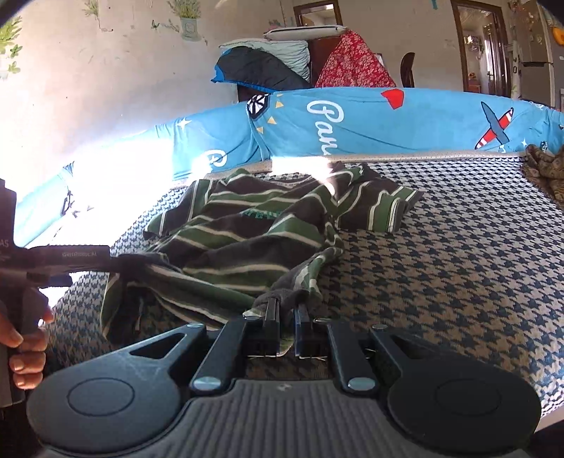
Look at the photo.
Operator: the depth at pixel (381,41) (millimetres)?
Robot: 2673
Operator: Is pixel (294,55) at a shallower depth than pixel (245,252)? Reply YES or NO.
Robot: NO
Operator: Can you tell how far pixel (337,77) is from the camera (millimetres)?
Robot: 1207
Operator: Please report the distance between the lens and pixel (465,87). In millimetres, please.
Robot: 2617
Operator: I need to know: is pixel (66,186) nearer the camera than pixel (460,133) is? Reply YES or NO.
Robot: NO
